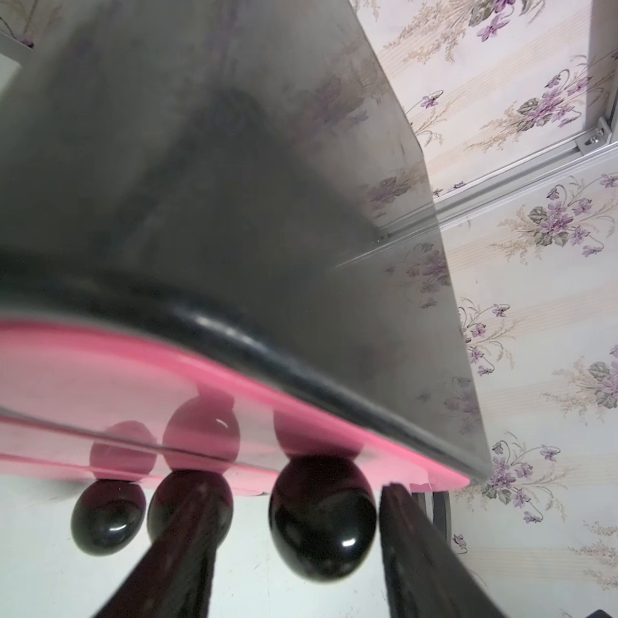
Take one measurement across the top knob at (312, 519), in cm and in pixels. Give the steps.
Real size ≈ 2.9 cm
Opposite edges: (268, 519), (377, 519)
Apparent size = 377 - 268 = 109 px
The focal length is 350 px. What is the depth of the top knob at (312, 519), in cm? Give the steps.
Distance from the camera = focal length * real size / apparent size = 350 * 2.9 / 109 = 9.3 cm
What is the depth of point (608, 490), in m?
0.484
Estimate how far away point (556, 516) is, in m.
0.512
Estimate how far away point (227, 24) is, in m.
0.079
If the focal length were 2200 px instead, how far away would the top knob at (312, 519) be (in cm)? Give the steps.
Distance from the camera = focal length * real size / apparent size = 2200 * 2.9 / 109 = 58.5 cm
